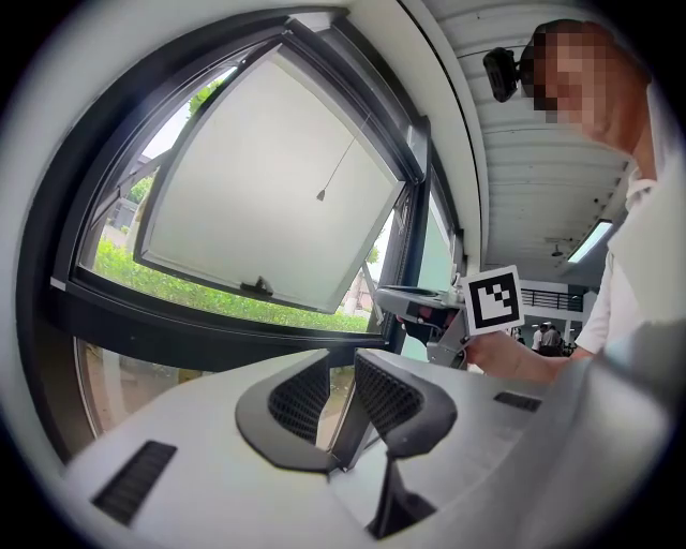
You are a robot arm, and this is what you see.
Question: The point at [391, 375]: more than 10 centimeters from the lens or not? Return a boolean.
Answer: false

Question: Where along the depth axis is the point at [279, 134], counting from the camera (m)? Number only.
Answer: 0.401

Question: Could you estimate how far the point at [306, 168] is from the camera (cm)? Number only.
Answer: 50.0

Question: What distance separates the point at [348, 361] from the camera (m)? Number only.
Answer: 0.446

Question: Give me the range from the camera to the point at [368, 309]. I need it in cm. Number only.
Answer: 71.8

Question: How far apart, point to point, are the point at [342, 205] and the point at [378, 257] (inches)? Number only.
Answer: 11.8

